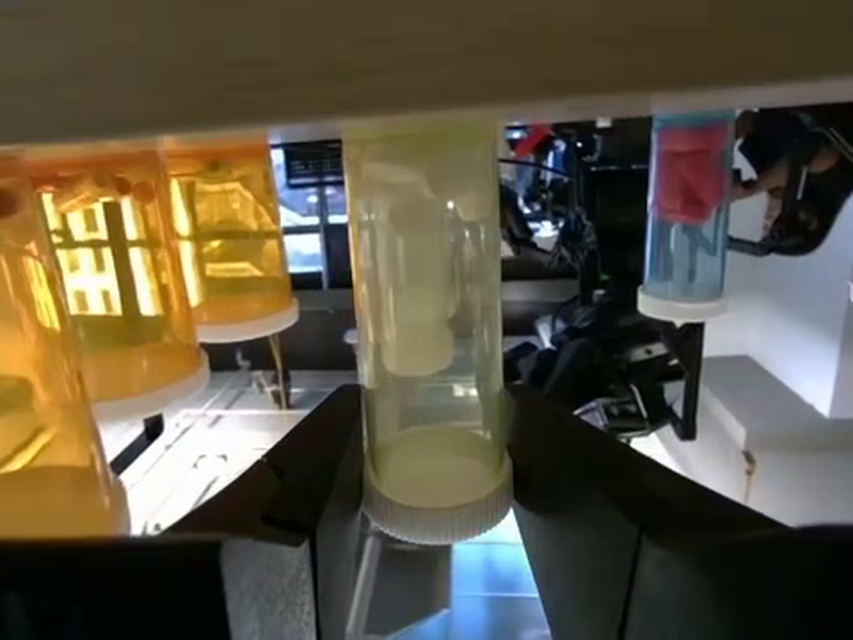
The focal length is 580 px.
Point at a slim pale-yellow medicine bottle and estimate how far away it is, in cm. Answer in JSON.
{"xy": [432, 356], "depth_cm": 9.5}
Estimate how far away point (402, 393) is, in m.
0.097
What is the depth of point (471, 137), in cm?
8.7
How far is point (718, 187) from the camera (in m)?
0.189
